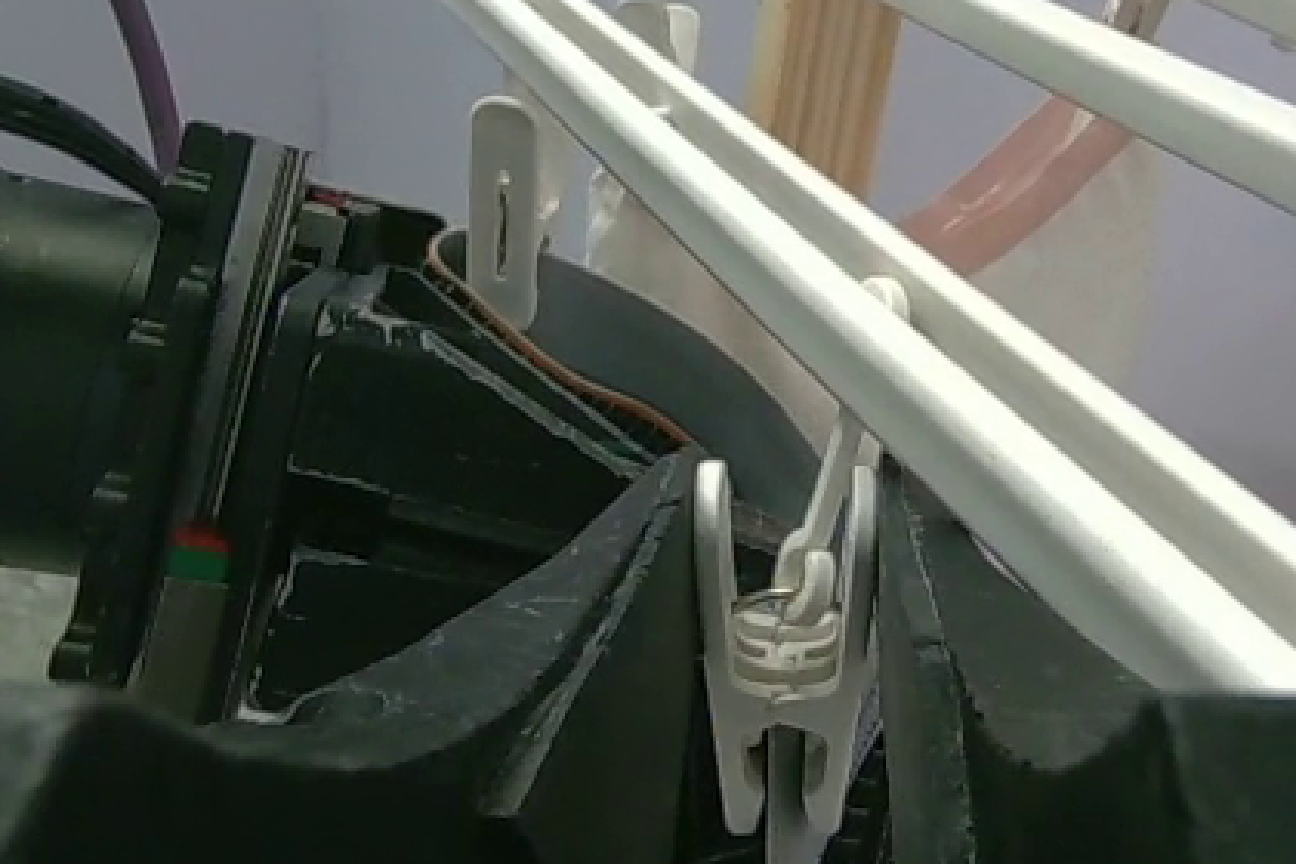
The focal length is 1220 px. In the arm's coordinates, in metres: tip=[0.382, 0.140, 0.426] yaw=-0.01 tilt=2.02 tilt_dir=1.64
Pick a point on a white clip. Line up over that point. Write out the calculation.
White clip: pixel (797, 655)
Going straight down, the gripper lands at: (787, 486)
Error right in the picture ≈ 0.004 m
Error up in the picture ≈ -0.010 m
Picture right, in the arm's axes = (cos(yaw), sin(yaw)) = (cos(-0.01), sin(-0.01)) = (1.000, -0.010)
Picture up, in the arm's axes = (-sin(yaw), cos(yaw)) = (0.010, 1.000)
Move = error right × picture right + error up × picture up = 0.004 × (1.000, -0.010) + (-0.010) × (0.010, 1.000) = (0.004, -0.010) m
New position = tip + move = (0.382, 0.140) + (0.004, -0.010) = (0.386, 0.130) m
Length of the move = √(0.004² + (-0.010)²) = 0.011 m
Already lined up (within 0.02 m)? 0.011 < 0.02, so yes
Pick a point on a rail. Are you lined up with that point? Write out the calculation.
Rail: pixel (1053, 439)
Going straight down, the gripper lands at: (787, 486)
Error right in the picture ≈ 0.025 m
Error up in the picture ≈ -0.019 m (as if seen from straight overhead; perspective puts the point's pixel above the landing spot)
Picture right, in the arm's axes = (cos(yaw), sin(yaw)) = (cos(-0.01), sin(-0.01)) = (1.000, -0.010)
Picture up, in the arm's axes = (-sin(yaw), cos(yaw)) = (0.010, 1.000)
Move = error right × picture right + error up × picture up = 0.025 × (1.000, -0.010) + (-0.019) × (0.010, 1.000) = (0.025, -0.019) m
New position = tip + move = (0.382, 0.140) + (0.025, -0.019) = (0.407, 0.121) m
Length of the move = √(0.025² + (-0.019)²) = 0.031 m
Lined up (within 0.02 m)? 0.031 ≥ 0.02, so no
